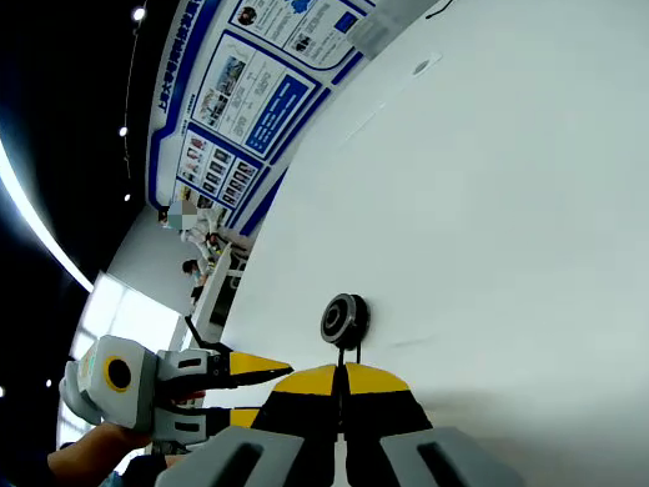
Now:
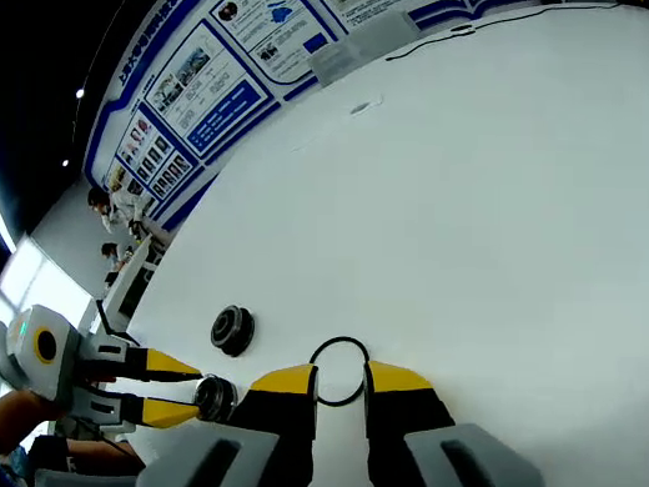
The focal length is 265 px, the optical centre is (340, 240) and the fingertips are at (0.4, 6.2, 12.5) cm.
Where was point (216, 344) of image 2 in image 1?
[329, 339]
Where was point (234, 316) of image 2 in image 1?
[346, 305]
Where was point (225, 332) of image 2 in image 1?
[338, 325]
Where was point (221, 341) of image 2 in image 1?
[335, 336]
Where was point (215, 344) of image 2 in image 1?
[327, 339]
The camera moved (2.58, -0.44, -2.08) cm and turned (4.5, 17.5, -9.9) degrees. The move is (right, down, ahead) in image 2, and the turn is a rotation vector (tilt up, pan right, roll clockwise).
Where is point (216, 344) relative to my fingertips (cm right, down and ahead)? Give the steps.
In image 1: (329, 339)
Lens distortion: too large to triangulate
Estimated depth: about 19.3 cm
Right of the camera: about -10.5 cm
Down from the camera: about 8.7 cm
Offset = (right, down, depth) - fingertips = (-10.5, 8.7, 19.3) - (0.4, 6.2, 12.5) = (-10.9, 2.5, 6.8) cm
If I closed now, would that point be between the fingertips? no
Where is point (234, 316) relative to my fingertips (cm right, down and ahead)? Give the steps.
In image 1: (346, 305)
Lens distortion: too large to triangulate
Estimated depth: about 20.5 cm
Right of the camera: about -9.1 cm
Down from the camera: about 6.4 cm
Offset = (right, down, depth) - fingertips = (-9.1, 6.4, 20.5) - (0.4, 6.2, 12.5) = (-9.5, 0.2, 8.0) cm
If I closed now, would that point be between the fingertips? no
